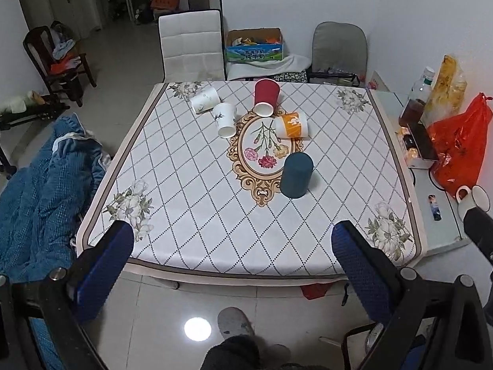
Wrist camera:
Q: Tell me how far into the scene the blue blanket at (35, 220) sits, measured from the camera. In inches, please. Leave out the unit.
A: 32.8
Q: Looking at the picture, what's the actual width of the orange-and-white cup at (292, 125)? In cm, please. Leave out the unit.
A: 9.5
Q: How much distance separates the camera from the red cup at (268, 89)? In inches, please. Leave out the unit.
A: 30.7
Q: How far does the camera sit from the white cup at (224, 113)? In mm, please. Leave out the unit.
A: 720
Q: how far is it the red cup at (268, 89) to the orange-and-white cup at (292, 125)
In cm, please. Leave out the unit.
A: 17.7
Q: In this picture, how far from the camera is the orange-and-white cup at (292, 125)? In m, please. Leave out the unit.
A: 0.670
